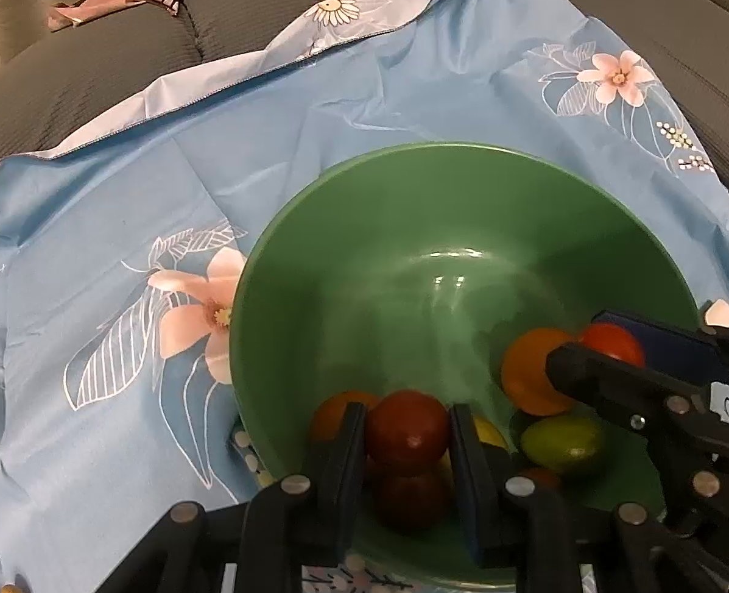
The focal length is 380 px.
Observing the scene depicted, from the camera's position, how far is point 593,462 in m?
0.136

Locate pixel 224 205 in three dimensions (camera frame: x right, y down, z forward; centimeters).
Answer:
(-11.0, -7.1, 27.0)

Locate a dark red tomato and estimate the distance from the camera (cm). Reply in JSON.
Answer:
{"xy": [408, 432], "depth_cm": 10.2}

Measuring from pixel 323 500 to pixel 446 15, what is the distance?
577 millimetres

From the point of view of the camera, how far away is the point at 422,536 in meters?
0.115

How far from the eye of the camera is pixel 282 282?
16.2cm

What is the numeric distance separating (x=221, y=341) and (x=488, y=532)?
157mm

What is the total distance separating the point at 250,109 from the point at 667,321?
42.3 cm

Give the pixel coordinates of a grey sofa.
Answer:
(715, 62)

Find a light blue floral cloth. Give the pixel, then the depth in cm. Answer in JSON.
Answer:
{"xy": [106, 216], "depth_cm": 29.1}

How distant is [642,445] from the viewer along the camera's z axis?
0.406 ft

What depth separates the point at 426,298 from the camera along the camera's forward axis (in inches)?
8.50

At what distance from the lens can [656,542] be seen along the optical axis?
4.3cm

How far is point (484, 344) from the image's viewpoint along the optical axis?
7.98 inches

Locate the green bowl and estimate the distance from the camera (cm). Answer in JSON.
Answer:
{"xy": [349, 264], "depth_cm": 20.3}

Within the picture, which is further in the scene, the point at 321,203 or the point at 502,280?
the point at 502,280

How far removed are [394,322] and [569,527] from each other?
15.8 cm

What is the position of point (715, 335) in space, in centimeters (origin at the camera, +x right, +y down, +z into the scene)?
(12.3, 1.1, 8.7)

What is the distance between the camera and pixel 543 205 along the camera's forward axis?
194 millimetres

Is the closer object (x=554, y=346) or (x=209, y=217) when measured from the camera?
(x=554, y=346)

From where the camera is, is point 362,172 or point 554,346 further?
point 362,172
